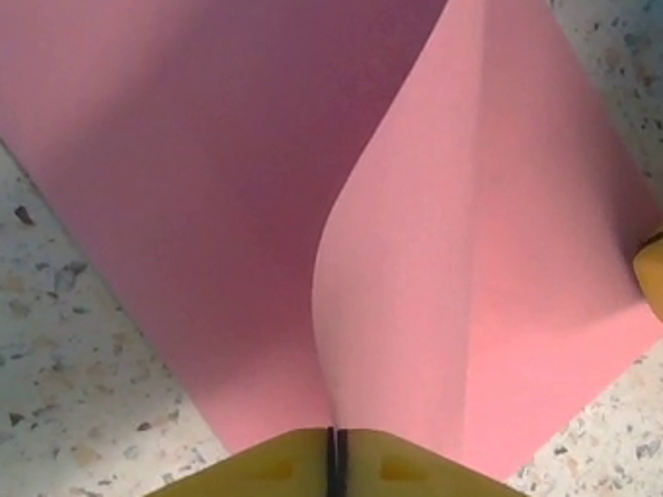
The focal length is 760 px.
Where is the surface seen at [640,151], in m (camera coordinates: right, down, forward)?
(0.065, -0.020, 0.157)

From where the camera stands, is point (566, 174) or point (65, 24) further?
point (566, 174)

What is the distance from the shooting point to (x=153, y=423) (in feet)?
0.430

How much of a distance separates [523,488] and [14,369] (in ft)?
0.326

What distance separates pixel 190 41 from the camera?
127 millimetres

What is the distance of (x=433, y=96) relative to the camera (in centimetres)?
14.1

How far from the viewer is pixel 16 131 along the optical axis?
120 mm

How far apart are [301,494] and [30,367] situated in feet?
0.220

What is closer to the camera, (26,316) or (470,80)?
(26,316)

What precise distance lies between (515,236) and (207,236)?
0.199ft

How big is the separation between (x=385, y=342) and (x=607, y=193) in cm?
5.6

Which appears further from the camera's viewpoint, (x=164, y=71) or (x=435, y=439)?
(x=435, y=439)

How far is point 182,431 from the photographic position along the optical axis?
0.133 metres

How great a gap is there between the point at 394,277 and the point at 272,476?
0.066 m

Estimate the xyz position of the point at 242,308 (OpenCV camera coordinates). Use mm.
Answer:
(-16, 10, 134)

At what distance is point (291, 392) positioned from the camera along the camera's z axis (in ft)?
0.454

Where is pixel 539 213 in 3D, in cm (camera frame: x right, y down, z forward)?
(4.1, -0.7, 15.1)

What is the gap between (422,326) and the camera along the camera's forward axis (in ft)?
0.473

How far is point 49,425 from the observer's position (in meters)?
0.126

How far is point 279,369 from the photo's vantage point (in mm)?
137

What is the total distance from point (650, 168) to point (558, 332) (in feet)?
0.131
